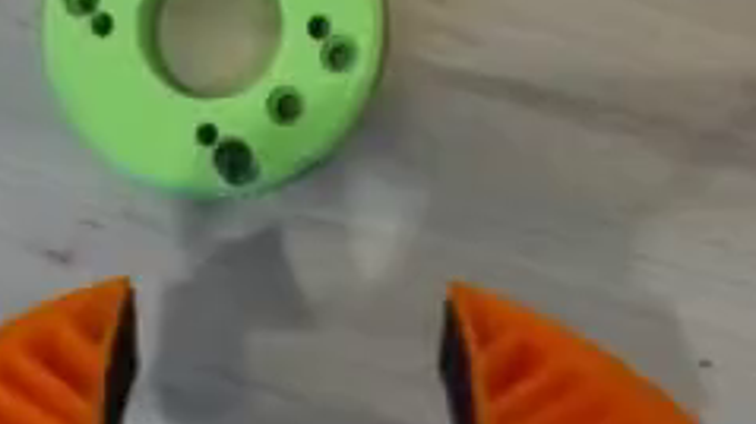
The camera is 32.5 cm above the work surface.
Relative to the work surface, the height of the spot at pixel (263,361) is 0.0 cm.
